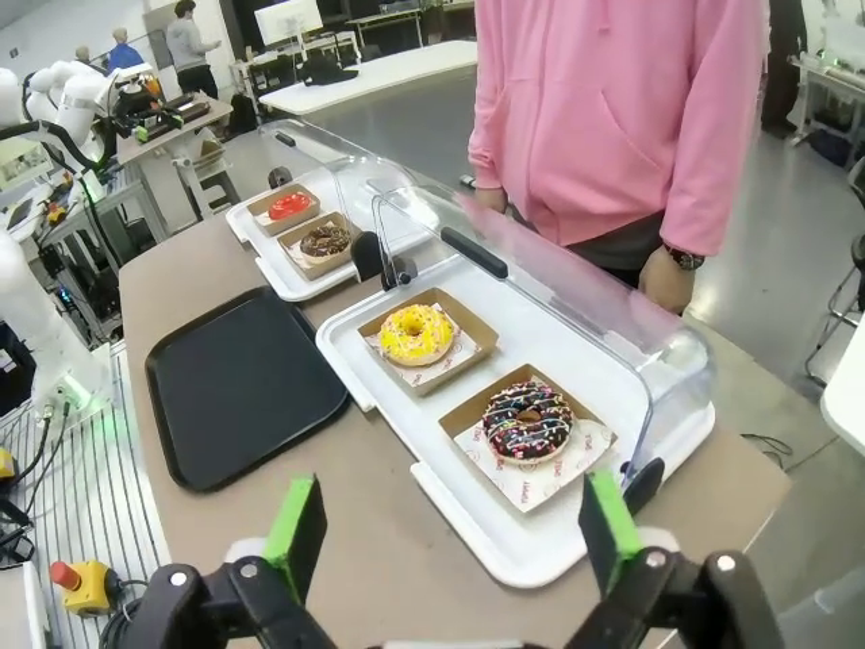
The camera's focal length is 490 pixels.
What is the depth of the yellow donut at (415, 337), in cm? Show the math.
Physical span ~ 9.4 cm
Opposite edges: (380, 335), (453, 335)
Span in pixels = 453 - 380 = 73 px
Depth = focal length * physical span / span in pixels = 490 * 9.4 / 73 = 63.1 cm
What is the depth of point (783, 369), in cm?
137.4
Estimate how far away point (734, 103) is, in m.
0.411
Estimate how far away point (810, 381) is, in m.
1.300
